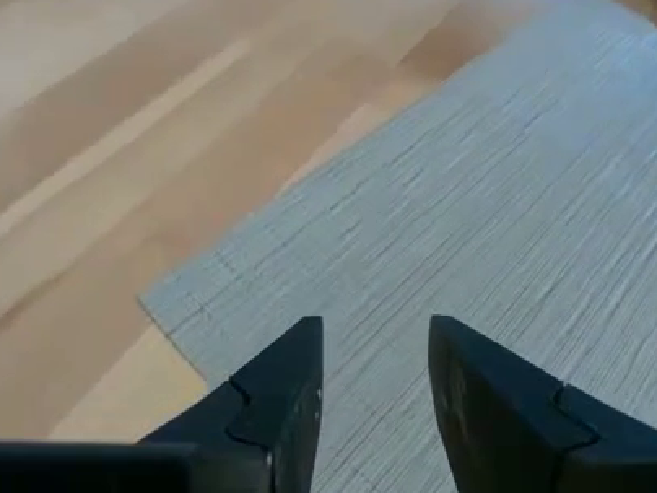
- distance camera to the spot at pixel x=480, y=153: 340 millimetres
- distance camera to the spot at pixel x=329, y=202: 292 millimetres
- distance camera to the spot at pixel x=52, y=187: 258 millimetres
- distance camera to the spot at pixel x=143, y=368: 222 millimetres
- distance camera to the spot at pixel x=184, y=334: 234 millimetres
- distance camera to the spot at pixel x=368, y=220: 292 millimetres
